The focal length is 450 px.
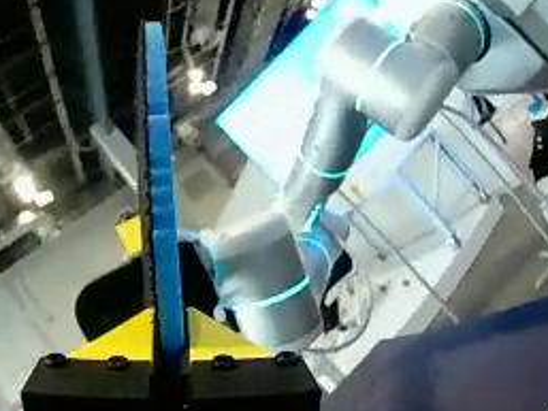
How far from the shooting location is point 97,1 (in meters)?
5.799

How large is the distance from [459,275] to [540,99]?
1338mm

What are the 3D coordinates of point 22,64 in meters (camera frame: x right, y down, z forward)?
(-3.717, -2.054, 5.725)

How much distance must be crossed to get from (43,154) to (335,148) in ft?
25.092

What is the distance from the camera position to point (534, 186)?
2.528 metres

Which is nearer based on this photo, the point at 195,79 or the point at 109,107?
the point at 109,107

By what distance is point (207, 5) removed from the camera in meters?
7.346

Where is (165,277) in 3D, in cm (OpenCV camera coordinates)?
(-2.5, 1.7, 10.3)

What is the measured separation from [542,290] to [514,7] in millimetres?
1928

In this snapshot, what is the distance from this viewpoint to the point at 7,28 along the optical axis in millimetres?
5042

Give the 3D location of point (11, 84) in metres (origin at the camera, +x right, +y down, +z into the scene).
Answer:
(-3.938, -1.784, 5.809)

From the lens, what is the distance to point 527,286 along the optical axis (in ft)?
7.144

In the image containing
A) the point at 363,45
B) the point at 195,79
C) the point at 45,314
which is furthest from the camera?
the point at 195,79

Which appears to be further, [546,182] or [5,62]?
[5,62]

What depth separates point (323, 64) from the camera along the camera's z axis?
0.597 metres

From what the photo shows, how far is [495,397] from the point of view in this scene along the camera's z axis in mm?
568

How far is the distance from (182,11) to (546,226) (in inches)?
261.99

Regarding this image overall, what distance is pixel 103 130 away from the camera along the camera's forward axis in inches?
294.86

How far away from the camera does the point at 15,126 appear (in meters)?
6.356

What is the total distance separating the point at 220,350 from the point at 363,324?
360.9cm

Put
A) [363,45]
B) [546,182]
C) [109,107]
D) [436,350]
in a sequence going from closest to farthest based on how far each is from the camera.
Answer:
1. [363,45]
2. [436,350]
3. [546,182]
4. [109,107]

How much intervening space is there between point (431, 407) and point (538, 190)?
225.1 cm

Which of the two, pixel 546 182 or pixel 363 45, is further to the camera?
pixel 546 182
